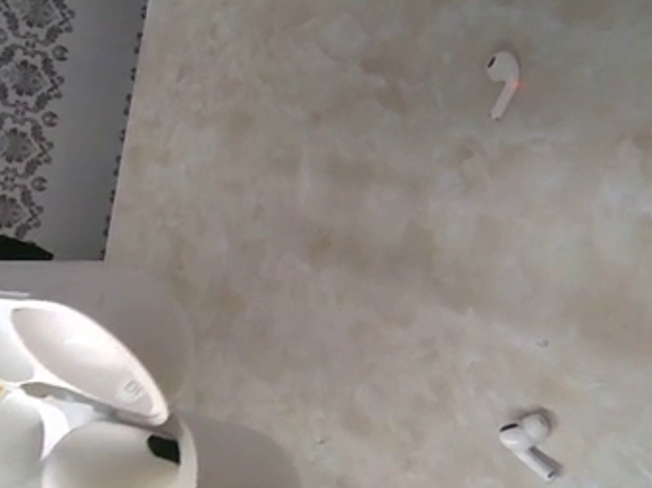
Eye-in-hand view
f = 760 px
direct distance the spot at (627, 244)–the case seen at (107, 456) = 29cm
the case seen at (107, 456) z distance from camera = 10cm
the spot at (419, 361) distance to camera = 41cm
depth at the spot at (627, 244) = 34cm
